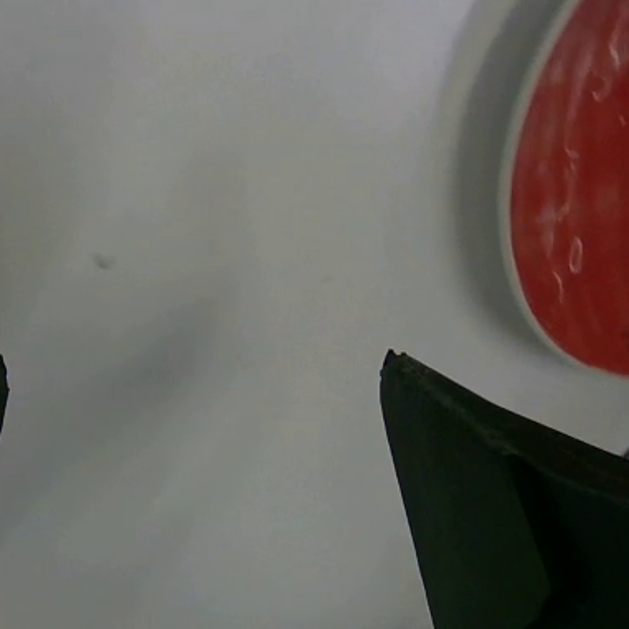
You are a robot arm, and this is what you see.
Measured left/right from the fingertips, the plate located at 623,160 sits 17.0 centimetres right.
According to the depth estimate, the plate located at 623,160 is 25.8 centimetres from the camera.
